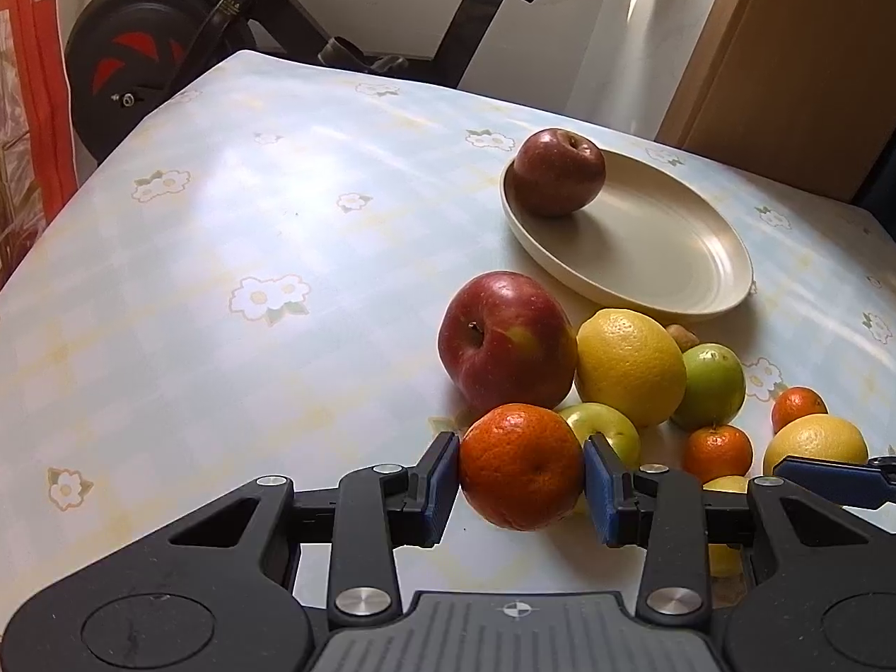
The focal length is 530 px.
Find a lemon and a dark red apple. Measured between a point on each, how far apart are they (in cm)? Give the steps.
Lemon: pixel (820, 436), depth ≈ 23.6 cm
Dark red apple: pixel (506, 337), depth ≈ 21.8 cm
Gap in the image plane ≈ 16.9 cm
Depth gap = 23.6 − 21.8 = 1.8 cm
Distance = √(gap in the image plane² + depth gap²) = √(16.9² + 1.8²) = 17.0 cm
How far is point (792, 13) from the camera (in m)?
0.473
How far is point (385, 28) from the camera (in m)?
0.992
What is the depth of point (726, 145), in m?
0.604
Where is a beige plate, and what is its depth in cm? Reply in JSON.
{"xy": [652, 248], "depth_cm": 38.8}
